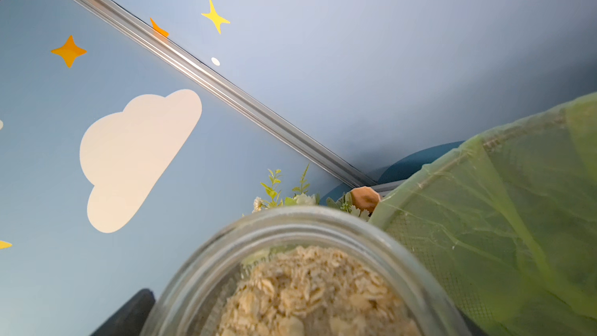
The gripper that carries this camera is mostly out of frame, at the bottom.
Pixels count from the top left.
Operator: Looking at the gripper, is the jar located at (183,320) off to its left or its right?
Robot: left
